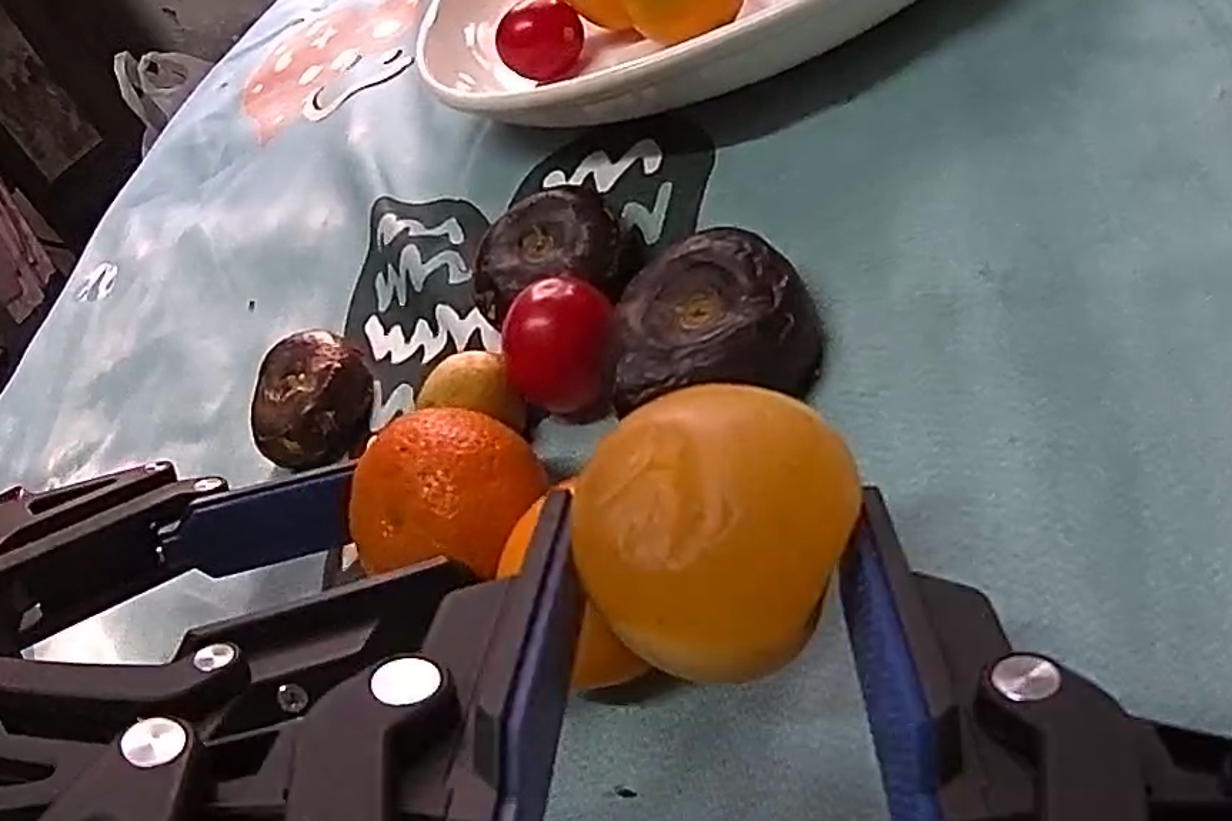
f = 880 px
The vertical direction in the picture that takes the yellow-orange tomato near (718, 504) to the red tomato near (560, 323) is up.
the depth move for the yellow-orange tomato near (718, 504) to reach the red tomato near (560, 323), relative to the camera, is farther
